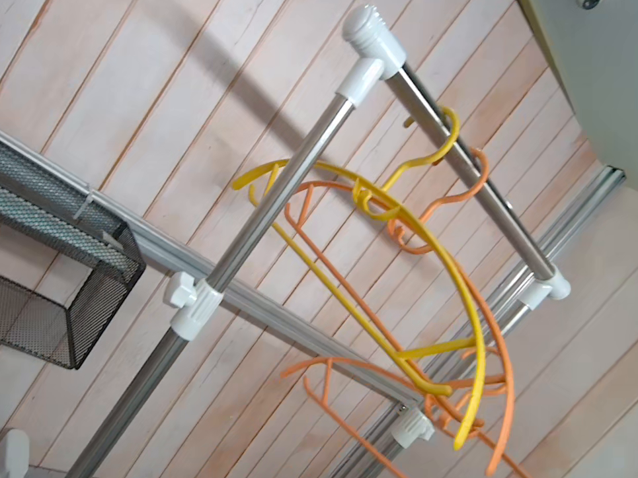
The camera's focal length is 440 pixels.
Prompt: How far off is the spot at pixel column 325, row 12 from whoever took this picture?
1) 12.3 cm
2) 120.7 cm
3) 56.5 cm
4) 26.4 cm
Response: 3

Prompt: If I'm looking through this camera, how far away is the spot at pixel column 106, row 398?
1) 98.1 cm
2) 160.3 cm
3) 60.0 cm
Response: 3

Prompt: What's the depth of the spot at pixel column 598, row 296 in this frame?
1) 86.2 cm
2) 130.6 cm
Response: 1

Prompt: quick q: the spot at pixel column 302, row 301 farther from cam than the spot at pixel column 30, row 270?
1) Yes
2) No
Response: 1

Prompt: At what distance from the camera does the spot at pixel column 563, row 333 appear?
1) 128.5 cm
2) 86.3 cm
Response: 2

